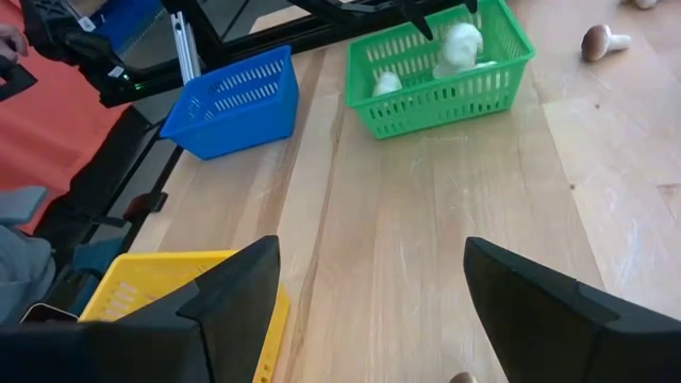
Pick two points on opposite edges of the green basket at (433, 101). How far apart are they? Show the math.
Real size: about 15.0 cm
Opposite edges: (346, 95), (530, 44)
Apparent size = sqrt((530 - 346)^2 + (95 - 44)^2) = 191 px
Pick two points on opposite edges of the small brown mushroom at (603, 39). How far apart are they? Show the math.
Real size: about 2.4 cm
Opposite edges: (597, 25), (608, 51)
Apparent size = sqrt((608 - 597)^2 + (51 - 25)^2) = 28 px
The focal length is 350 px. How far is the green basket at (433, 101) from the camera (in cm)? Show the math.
Depth = focal length * real size / apparent size = 350 * 15.0 / 191 = 27.5 cm
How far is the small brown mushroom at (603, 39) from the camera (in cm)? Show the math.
Depth = focal length * real size / apparent size = 350 * 2.4 / 28 = 30.0 cm
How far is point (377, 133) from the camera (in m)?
0.326
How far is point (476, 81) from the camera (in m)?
0.274
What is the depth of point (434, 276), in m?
0.236
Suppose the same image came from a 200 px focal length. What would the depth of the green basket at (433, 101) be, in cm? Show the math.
Depth = focal length * real size / apparent size = 200 * 15.0 / 191 = 15.7 cm
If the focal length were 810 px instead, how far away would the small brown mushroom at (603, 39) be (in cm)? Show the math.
Depth = focal length * real size / apparent size = 810 * 2.4 / 28 = 69.4 cm
